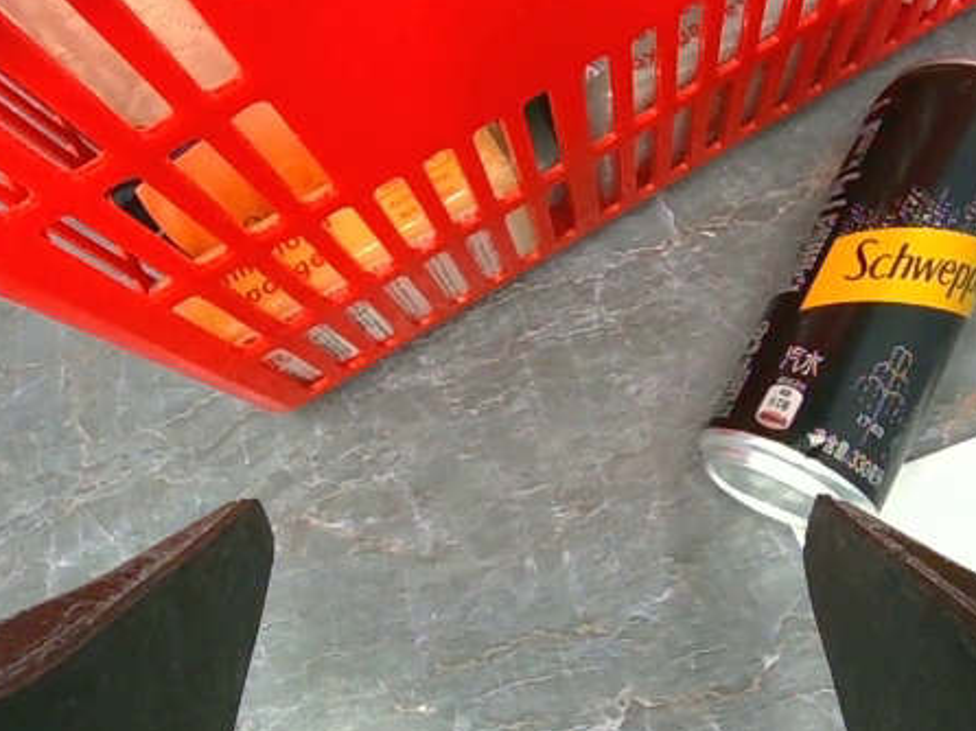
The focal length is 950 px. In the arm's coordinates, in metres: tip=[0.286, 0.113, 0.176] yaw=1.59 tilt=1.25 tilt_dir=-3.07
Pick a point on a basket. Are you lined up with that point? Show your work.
Basket: pixel (233, 114)
Where the gripper would land if lowered straight down: (619, 646)
Offset right in the image ≈ -0.061 m
Offset up in the image ≈ 0.087 m
Image right, in the arm's axes = (cos(yaw), sin(yaw)) = (cos(1.59), sin(1.59)) = (-0.019, 1.000)
Image up, in the arm's axes = (-sin(yaw), cos(yaw)) = (-1.000, -0.019)
Move = offset right × image right + offset up × image up = -0.061 × (-0.019, 1.000) + 0.087 × (-1.000, -0.019) = (-0.086, -0.063) m
Target = tip + move = (0.286, 0.113) + (-0.086, -0.063) = (0.200, 0.050) m
Distance to move = √((-0.086)² + (-0.063)²) = 0.107 m
Lined up (within 0.02 m)? 0.107 ≥ 0.02, so no
